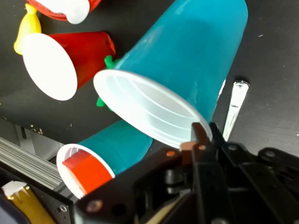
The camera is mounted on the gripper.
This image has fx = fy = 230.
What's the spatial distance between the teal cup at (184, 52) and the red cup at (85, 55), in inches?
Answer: 6.2 in
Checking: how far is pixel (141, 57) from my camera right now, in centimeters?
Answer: 14.5 cm
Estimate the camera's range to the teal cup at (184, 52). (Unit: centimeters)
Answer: 14.8 cm
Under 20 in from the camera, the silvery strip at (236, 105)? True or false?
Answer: true
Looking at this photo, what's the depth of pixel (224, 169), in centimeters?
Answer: 12.3 cm
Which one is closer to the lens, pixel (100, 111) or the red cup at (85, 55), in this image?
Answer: the red cup at (85, 55)
